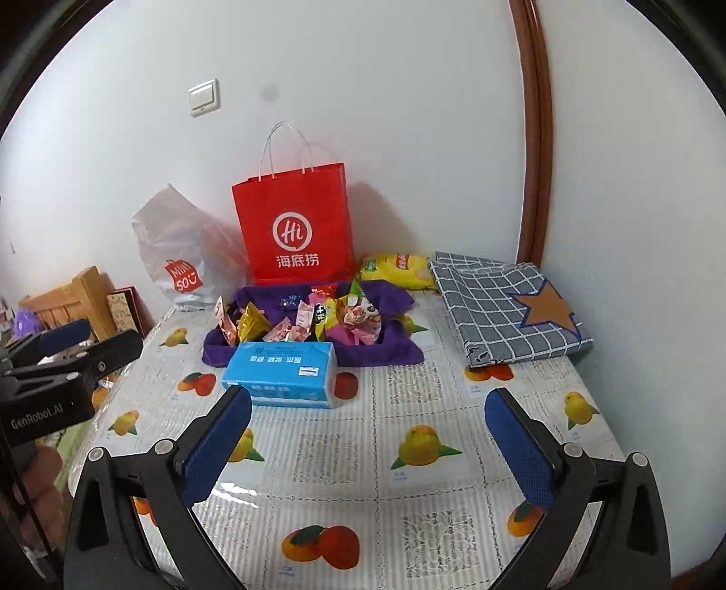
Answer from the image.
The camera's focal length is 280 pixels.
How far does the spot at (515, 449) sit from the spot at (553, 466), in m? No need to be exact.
0.02 metres

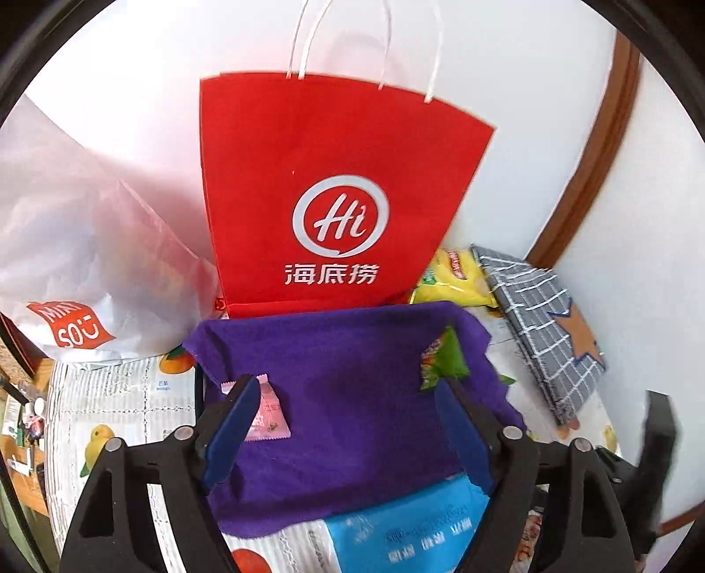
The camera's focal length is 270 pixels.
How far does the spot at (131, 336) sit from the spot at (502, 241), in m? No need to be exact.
0.65 metres

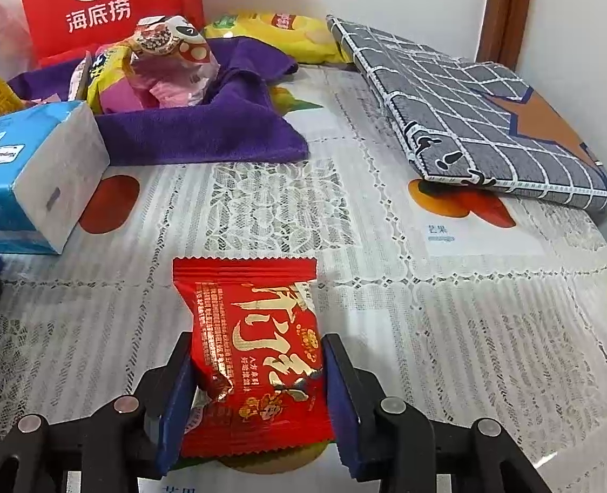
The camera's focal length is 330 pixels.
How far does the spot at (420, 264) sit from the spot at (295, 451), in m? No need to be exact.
0.11 metres

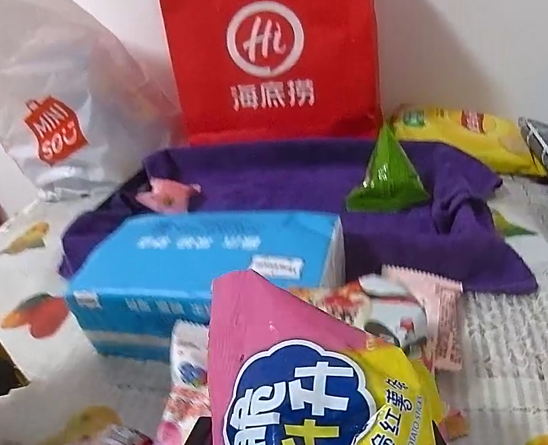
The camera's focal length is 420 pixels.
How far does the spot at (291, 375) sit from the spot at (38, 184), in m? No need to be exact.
0.57 metres

